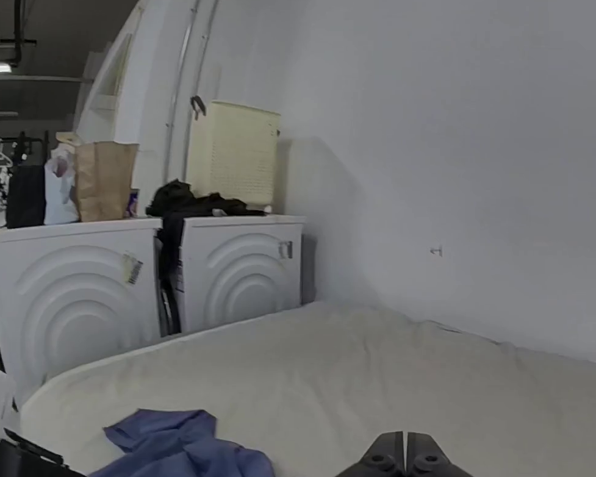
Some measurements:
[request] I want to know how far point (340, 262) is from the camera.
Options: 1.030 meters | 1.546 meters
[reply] 1.546 meters
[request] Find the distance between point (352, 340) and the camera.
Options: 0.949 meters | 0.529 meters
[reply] 0.949 meters
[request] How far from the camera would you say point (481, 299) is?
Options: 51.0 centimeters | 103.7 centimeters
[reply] 103.7 centimeters
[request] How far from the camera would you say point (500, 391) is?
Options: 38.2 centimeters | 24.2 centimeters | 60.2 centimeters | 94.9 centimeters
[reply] 60.2 centimeters
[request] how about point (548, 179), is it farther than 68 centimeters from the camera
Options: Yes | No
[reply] Yes
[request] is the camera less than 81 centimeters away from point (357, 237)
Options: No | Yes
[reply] No
